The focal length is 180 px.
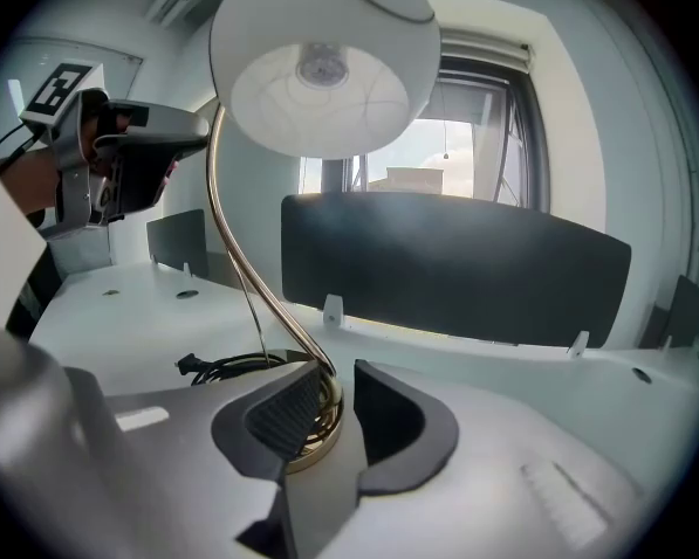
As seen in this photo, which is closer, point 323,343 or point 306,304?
point 323,343

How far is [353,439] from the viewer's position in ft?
0.454

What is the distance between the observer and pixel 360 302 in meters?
0.331

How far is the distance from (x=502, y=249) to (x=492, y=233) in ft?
0.104

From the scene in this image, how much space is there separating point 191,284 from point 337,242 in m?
0.550

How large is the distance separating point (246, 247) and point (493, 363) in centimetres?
80.2

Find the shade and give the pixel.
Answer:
(323,67)

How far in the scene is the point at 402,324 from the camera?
316mm

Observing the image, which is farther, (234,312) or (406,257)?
(234,312)

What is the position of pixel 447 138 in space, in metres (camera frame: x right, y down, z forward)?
(0.362, -0.506, 0.492)

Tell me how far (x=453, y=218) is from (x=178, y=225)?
863 millimetres

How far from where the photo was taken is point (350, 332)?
0.330 metres

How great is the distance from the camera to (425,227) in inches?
10.28

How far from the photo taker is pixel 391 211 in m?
0.271

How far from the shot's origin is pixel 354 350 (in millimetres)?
280

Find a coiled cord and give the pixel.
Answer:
(218, 364)

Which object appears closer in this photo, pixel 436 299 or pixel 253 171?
pixel 436 299

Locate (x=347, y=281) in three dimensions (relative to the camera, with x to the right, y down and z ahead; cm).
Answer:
(-0.4, 0.3, 32.7)

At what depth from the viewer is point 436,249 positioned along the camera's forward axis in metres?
0.265
